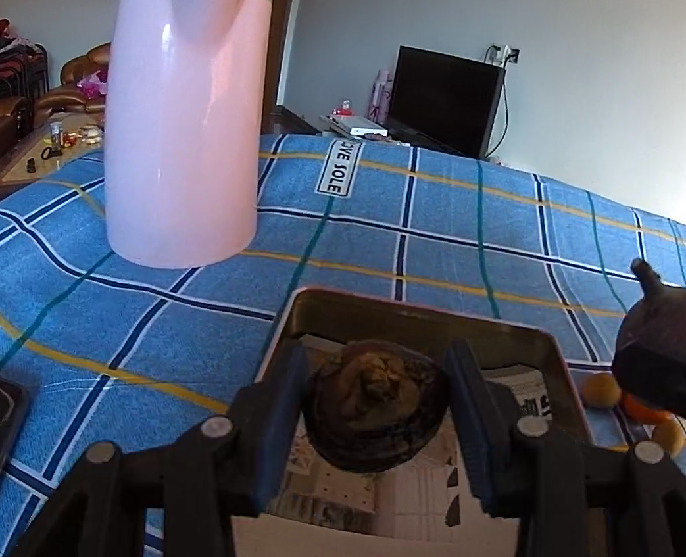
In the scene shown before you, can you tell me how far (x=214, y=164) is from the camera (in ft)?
0.90

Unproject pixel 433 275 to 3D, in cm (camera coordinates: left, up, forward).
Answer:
(-7.6, 0.2, 33.3)

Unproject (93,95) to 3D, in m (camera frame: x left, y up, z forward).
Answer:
(1.998, 1.375, 2.467)

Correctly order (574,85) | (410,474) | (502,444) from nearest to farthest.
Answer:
(502,444)
(410,474)
(574,85)

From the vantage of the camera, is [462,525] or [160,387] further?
[160,387]

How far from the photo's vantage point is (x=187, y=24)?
0.661 ft

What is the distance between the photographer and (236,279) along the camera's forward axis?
0.29 metres

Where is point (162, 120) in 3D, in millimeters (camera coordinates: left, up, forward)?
(124, 103, 236)

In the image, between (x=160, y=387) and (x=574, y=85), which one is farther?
(x=574, y=85)

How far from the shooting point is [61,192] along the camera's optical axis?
0.30 meters

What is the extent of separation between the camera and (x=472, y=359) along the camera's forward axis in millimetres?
105

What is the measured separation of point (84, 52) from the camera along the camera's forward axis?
2.84m

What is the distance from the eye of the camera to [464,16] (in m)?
1.68

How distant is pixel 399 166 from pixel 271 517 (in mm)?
369

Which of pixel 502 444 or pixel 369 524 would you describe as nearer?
pixel 502 444

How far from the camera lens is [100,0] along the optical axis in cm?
262.0

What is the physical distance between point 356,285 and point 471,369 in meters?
0.21

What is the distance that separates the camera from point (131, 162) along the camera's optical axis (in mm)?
250

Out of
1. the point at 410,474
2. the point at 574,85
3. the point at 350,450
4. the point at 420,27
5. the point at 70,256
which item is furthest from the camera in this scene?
the point at 420,27

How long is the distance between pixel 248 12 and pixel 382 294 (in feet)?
0.74

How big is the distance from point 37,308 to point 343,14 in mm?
3379

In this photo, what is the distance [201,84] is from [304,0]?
4.21 m

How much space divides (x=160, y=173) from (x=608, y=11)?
1616 mm
